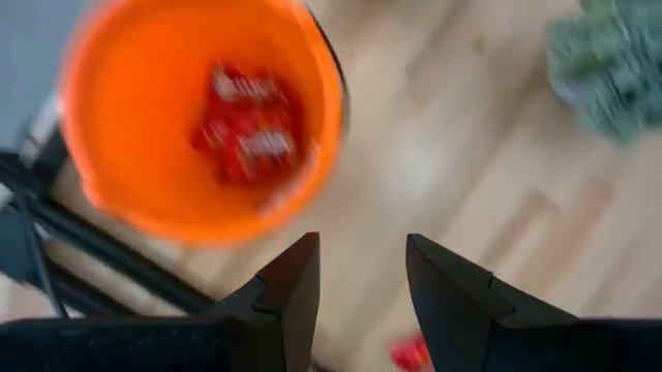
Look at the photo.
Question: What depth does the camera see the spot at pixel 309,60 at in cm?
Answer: 21.2

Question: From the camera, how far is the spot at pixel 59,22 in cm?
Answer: 31.4

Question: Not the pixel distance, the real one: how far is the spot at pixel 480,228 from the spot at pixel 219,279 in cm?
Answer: 27.6

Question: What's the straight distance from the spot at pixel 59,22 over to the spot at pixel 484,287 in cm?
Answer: 42.0

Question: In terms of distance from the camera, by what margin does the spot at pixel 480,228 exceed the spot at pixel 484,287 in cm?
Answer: 28.2

